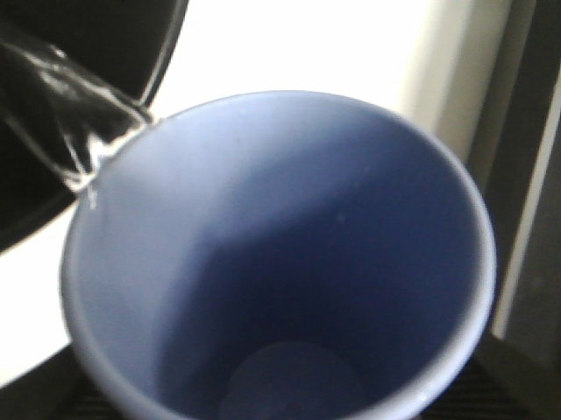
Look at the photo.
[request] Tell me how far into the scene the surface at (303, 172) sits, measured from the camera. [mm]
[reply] 128 mm
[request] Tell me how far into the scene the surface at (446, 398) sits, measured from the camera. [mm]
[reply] 66 mm
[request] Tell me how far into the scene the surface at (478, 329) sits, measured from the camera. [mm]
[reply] 73 mm
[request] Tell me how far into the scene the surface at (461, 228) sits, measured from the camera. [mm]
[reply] 89 mm
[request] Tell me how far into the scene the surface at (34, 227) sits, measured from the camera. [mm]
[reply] 118 mm
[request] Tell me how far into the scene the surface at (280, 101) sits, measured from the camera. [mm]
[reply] 119 mm
